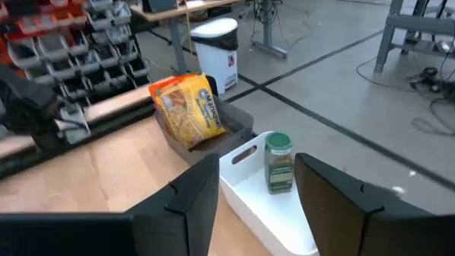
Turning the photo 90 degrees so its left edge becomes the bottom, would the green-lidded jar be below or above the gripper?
above

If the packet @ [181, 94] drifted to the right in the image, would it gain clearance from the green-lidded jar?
no

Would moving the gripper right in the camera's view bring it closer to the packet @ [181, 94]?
no

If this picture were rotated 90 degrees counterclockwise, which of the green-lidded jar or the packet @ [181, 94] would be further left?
the packet

